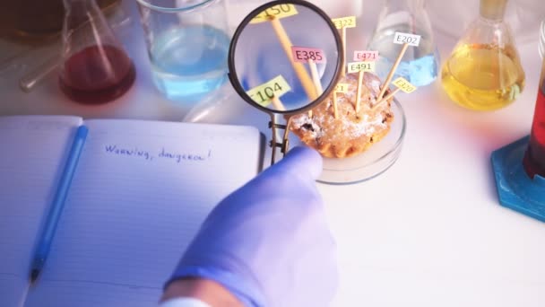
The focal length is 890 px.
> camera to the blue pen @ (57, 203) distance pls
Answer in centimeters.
about 71.7 centimeters
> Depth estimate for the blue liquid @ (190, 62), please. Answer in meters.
about 0.795 meters
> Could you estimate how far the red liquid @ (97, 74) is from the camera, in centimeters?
about 79.8 centimeters
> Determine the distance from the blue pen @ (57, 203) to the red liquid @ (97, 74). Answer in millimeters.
about 139 millimeters
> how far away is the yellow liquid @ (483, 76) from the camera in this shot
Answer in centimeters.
about 76.1 centimeters
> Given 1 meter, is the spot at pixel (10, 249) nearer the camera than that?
yes
